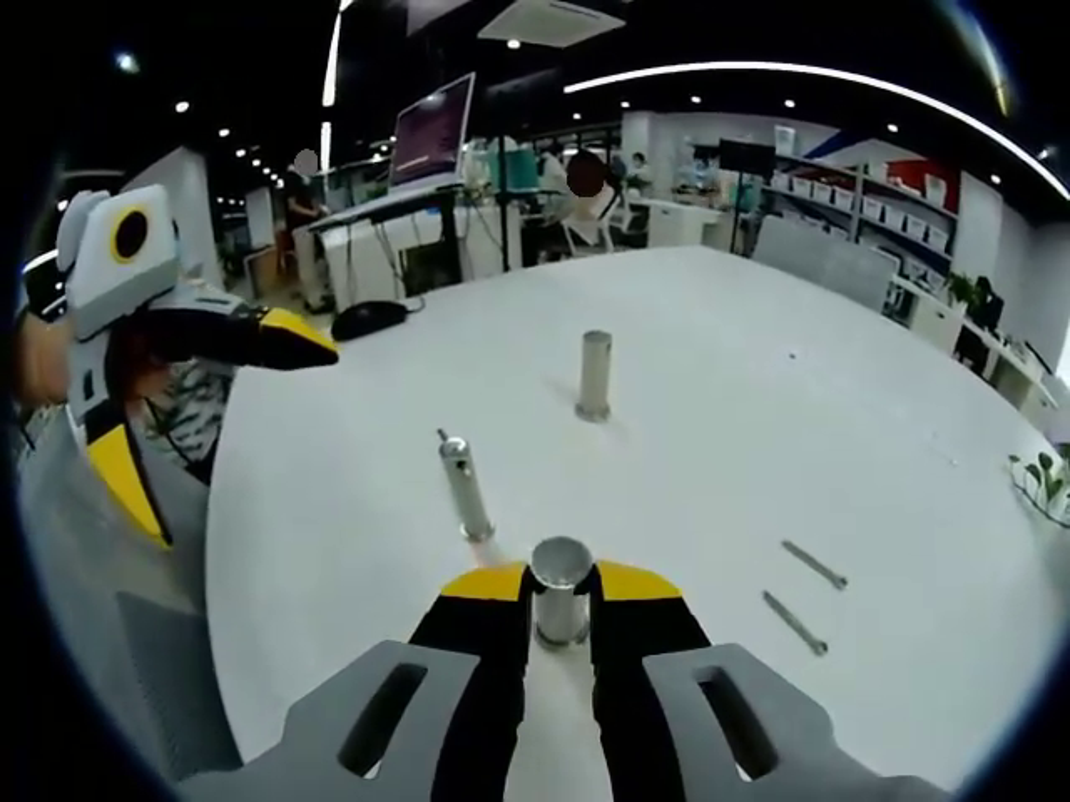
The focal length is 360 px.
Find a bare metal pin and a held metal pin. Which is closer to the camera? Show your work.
Bare metal pin: at (594, 376), depth ≈ 24.2 cm
Held metal pin: at (564, 567), depth ≈ 10.7 cm
Compare the depths: 10.7 < 24.2
Closer to the camera: held metal pin
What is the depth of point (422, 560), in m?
0.167
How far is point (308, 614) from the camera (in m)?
0.130
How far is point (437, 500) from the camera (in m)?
0.202
